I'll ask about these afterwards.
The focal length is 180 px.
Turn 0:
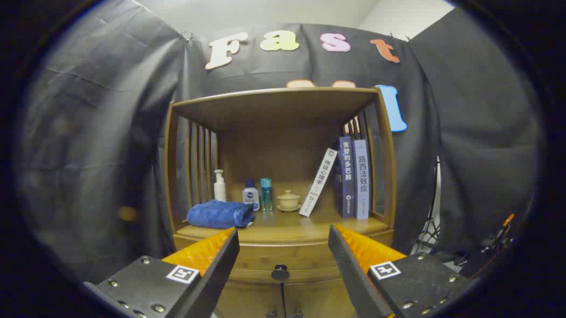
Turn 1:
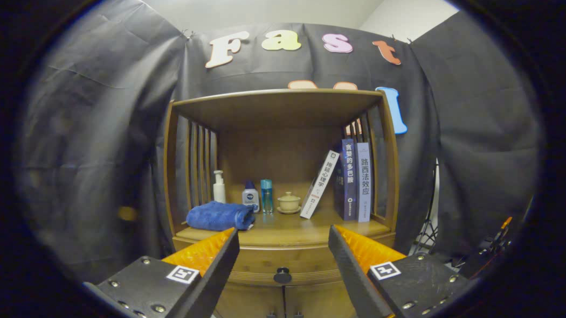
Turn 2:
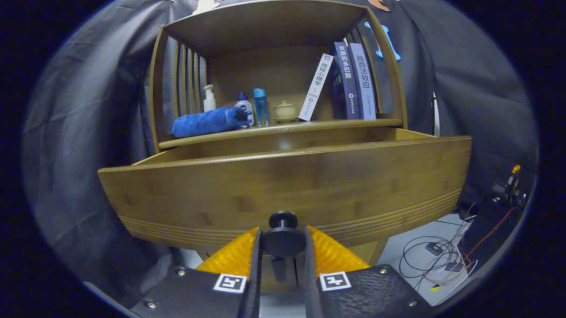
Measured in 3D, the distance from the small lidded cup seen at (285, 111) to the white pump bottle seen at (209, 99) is 26 centimetres.
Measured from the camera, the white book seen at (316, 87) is 48 centimetres away.
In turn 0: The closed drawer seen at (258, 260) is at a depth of 34 centimetres.
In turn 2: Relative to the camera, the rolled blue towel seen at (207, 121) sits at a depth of 36 centimetres.
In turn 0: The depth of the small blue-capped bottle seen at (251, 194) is 65 centimetres.
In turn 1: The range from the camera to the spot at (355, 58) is 84 centimetres.
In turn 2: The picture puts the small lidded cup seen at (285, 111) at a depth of 57 centimetres.
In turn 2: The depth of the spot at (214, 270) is 8 centimetres.
